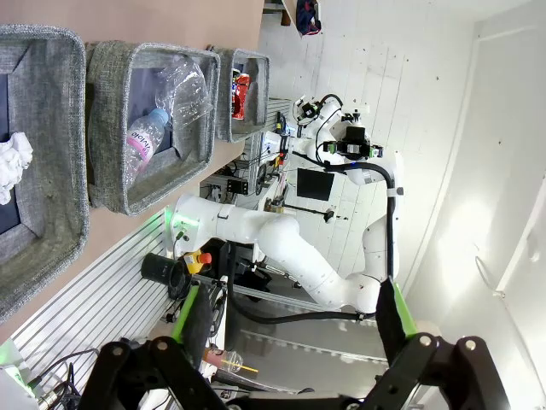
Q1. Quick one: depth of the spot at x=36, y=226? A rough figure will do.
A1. 1 foot.

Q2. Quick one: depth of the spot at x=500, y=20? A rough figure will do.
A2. 7 feet.

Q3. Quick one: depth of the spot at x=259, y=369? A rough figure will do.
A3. 9 feet.

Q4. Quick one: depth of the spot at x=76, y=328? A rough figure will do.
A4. 2 feet.

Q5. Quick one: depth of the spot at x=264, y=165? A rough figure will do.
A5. 7 feet.

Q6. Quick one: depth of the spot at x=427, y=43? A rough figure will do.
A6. 10 feet.

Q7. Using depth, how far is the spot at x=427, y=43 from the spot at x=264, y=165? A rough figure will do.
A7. 8 feet.

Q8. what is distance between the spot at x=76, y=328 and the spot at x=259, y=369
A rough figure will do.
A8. 9 feet.

